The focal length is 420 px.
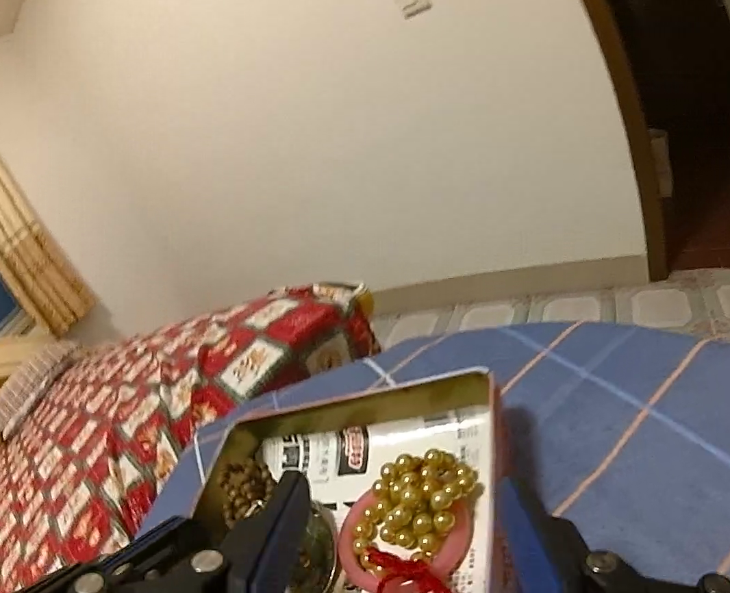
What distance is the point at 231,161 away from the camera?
1.55 metres

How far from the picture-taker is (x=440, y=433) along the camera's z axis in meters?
0.25

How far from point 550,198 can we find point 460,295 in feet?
1.64

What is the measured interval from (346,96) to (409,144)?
0.26 metres

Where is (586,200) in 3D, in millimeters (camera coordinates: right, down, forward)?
(648, -314, 1114)

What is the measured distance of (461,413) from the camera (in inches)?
9.84

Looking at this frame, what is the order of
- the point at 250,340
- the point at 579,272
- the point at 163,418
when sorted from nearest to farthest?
the point at 163,418 → the point at 250,340 → the point at 579,272

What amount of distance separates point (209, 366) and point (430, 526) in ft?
1.38

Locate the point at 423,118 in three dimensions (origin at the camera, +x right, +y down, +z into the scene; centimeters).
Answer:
(16.4, -54.4, 118.4)

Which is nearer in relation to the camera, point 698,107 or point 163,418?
point 163,418

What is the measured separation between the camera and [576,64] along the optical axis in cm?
89.9

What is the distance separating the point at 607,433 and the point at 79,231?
2512 mm

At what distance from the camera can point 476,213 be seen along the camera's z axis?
1299 mm

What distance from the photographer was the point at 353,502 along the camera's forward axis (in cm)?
23.9

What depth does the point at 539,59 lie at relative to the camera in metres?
0.94

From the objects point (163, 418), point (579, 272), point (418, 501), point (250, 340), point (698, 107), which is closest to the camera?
point (418, 501)

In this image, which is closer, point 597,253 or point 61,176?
point 597,253

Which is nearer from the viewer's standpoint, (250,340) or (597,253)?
(250,340)

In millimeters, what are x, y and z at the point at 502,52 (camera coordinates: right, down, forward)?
(350, -690, 971)

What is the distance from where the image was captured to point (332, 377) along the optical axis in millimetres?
371

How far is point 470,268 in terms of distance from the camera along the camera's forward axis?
143.0 cm

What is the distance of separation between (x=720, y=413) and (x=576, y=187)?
1113 millimetres

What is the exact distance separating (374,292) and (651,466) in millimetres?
1510
